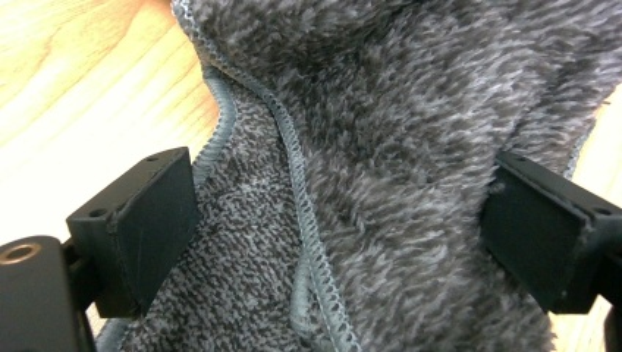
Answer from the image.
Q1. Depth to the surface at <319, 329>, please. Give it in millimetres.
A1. 75 millimetres

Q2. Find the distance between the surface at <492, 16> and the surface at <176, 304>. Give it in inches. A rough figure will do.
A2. 4 inches

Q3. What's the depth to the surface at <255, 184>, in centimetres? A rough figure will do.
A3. 10 centimetres

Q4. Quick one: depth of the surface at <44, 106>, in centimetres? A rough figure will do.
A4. 11 centimetres

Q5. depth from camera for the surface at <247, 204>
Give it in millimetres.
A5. 92 millimetres

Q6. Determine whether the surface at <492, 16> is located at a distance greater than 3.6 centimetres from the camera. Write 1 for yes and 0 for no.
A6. 1

